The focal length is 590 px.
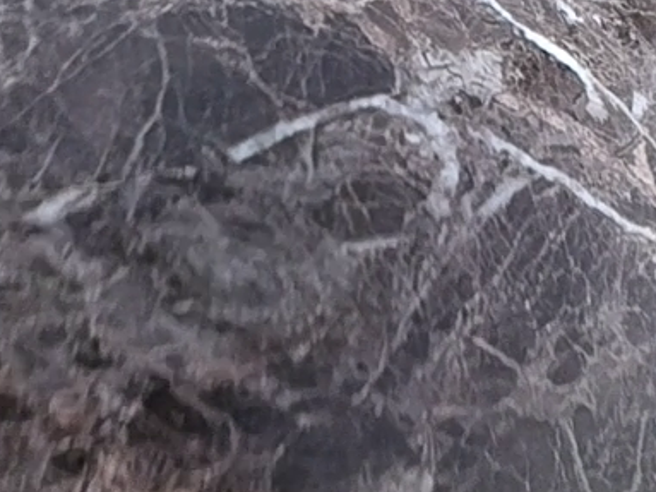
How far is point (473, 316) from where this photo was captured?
131 mm

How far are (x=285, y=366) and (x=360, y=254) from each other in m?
0.028

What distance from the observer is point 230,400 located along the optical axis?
0.102m

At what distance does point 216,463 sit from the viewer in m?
0.099

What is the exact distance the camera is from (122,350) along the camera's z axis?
0.312ft

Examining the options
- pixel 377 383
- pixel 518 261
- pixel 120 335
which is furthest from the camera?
pixel 518 261

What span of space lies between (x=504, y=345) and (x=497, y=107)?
6.1 centimetres

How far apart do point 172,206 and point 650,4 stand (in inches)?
8.37

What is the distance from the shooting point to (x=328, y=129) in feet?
0.397

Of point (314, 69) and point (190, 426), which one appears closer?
point (190, 426)

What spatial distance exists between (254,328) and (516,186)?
79 millimetres

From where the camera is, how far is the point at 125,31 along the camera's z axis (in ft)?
0.339

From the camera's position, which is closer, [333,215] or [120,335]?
[120,335]

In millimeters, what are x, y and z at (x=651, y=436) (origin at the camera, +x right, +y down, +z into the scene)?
(103, 60, 161)

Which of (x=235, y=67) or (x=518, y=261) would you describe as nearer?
(x=235, y=67)

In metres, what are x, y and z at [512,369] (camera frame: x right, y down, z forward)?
(0.045, 0.030, 0.135)

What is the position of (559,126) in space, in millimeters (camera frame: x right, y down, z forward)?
(67, -34, 158)

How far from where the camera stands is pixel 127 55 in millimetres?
103

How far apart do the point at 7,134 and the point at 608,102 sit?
0.563 feet

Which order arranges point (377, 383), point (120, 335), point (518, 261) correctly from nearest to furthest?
1. point (120, 335)
2. point (377, 383)
3. point (518, 261)

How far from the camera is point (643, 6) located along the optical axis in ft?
0.661

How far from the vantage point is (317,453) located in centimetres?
10.9
